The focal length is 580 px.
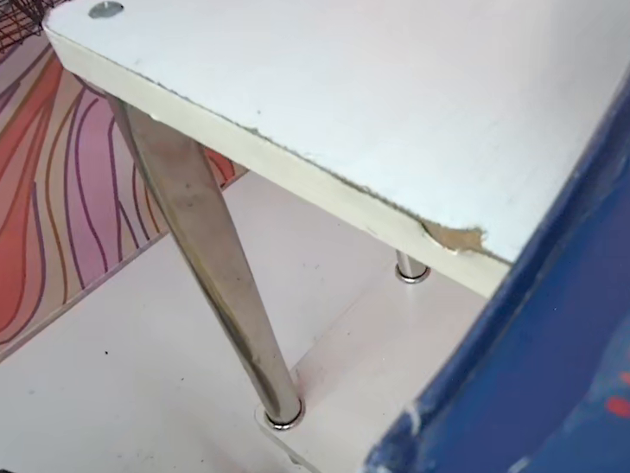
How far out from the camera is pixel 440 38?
0.652 ft

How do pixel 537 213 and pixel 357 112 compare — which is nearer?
pixel 537 213

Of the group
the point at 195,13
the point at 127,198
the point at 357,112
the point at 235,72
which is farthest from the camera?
the point at 127,198

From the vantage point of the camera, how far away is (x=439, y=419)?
0.07m

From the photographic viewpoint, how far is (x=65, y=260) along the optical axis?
701 mm

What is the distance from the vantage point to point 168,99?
20.7 cm

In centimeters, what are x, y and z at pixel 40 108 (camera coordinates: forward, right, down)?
(63.0, -24.9, -10.8)

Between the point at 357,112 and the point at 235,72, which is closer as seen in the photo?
the point at 357,112

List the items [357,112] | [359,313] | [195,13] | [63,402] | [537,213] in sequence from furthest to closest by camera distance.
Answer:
1. [63,402]
2. [359,313]
3. [195,13]
4. [357,112]
5. [537,213]

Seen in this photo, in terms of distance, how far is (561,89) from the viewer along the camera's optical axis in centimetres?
16.9

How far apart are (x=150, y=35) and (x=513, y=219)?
150 millimetres

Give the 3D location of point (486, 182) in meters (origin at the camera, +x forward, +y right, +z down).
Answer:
(0.148, 0.045, -0.013)

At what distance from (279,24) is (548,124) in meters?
0.10

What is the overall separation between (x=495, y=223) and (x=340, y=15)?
113 mm

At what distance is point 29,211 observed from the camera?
658mm

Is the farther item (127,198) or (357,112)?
(127,198)

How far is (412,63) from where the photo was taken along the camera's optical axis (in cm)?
19.1

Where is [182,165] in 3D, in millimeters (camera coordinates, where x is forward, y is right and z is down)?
(288, -57, -28)

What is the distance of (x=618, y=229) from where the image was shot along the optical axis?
90 millimetres

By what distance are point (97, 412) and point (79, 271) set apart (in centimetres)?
20.5

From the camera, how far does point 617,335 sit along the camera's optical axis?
0.07 metres

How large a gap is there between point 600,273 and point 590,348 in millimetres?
15

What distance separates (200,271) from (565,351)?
0.27 m
